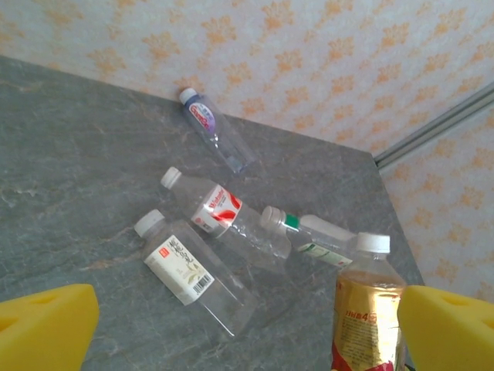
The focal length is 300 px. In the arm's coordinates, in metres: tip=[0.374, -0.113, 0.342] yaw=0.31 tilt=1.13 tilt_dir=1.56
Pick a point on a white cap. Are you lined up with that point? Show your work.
White cap: pixel (153, 216)
Where the gripper would land if it went straight down: (82, 359)
Offset right in the image ≈ 0.037 m
Offset up in the image ≈ 0.165 m
Image right, in the arm's axes = (cos(yaw), sin(yaw)) = (cos(0.31), sin(0.31)) = (0.952, 0.305)
Image up, in the arm's axes = (-sin(yaw), cos(yaw)) = (-0.305, 0.952)
Move = offset right · image right + offset up · image up = 0.037 · (0.952, 0.305) + 0.165 · (-0.305, 0.952) = (-0.015, 0.168) m
New position = tip + move = (0.374, -0.113) + (-0.015, 0.168) = (0.359, 0.055) m
Length of the move = √((-0.015)² + 0.168²) = 0.169 m
Lined up (within 0.02 m)? 0.169 ≥ 0.02, so no
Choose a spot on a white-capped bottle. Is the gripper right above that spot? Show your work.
White-capped bottle: pixel (175, 253)
Where the gripper would land if it went straight down: (82, 359)
Offset right in the image ≈ 0.072 m
Offset up in the image ≈ 0.119 m
Image right, in the arm's axes = (cos(yaw), sin(yaw)) = (cos(0.31), sin(0.31)) = (0.952, 0.305)
Image up, in the arm's axes = (-sin(yaw), cos(yaw)) = (-0.305, 0.952)
Move = offset right · image right + offset up · image up = 0.072 · (0.952, 0.305) + 0.119 · (-0.305, 0.952) = (0.032, 0.135) m
New position = tip + move = (0.374, -0.113) + (0.032, 0.135) = (0.406, 0.022) m
Length of the move = √(0.032² + 0.135²) = 0.139 m
Lined up (within 0.02 m)? 0.139 ≥ 0.02, so no
